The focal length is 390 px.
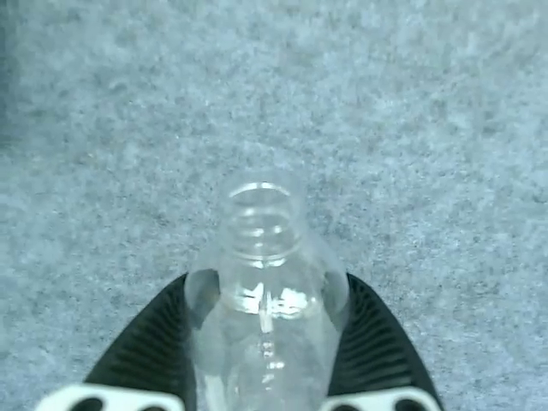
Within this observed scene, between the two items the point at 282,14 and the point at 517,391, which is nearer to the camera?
the point at 282,14

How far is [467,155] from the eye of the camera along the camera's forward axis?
154mm

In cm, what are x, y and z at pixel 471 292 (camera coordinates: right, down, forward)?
(8.8, 4.1, 18.2)

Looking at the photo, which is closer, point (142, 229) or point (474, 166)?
point (474, 166)

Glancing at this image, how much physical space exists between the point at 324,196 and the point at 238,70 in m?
0.061

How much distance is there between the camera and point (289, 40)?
140 millimetres

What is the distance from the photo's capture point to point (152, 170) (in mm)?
164

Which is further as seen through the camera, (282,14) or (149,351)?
(282,14)

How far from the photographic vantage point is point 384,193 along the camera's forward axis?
6.42 inches

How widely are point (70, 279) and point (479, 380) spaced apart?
217 mm

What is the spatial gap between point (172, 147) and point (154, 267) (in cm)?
6.2

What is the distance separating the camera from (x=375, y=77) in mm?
144

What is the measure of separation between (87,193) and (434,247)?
15.5 cm

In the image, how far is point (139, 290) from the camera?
19.2cm

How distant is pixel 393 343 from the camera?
0.089 m

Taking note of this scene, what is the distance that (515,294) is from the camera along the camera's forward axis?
180 millimetres

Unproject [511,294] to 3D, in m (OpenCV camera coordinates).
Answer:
(0.106, 0.041, 0.181)
